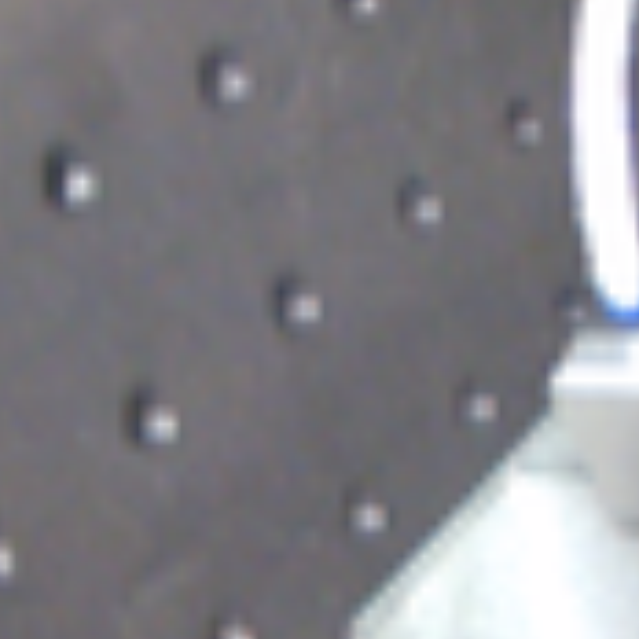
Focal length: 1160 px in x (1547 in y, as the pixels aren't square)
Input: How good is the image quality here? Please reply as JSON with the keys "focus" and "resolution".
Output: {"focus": "blurry", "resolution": "low"}
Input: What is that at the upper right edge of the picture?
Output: Part of a rounded white object with blue edging
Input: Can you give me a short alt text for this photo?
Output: Blurry close-up of a dark grey studded surface
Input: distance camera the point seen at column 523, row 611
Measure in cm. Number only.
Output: 17.1
